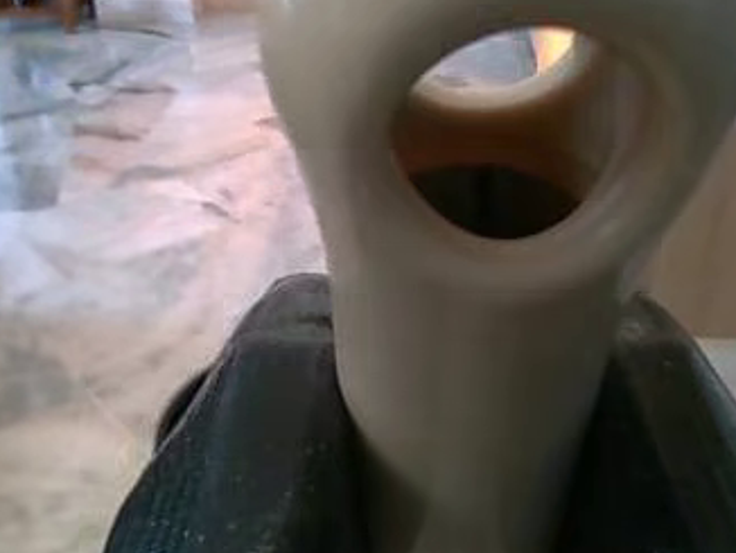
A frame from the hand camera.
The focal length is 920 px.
Point [305, 391] or point [3, 518]: which one is farther away from the camera?
Answer: point [3, 518]
Estimate the camera's range to point [285, 364].
Answer: 0.072 meters
Determine whether point [698, 373] is positioned at a distance of less than 0.031 meters from the camera. (Y/N)
Answer: N
Give the depth of point [484, 504] relative to the camera.
Answer: 0.072 meters
does point [500, 420] sit further than 0.04 meters away from the lens
(Y/N)
Answer: Y
Is point [459, 448] at less than 0.14 meters from the camera? (Y/N)
Answer: Y
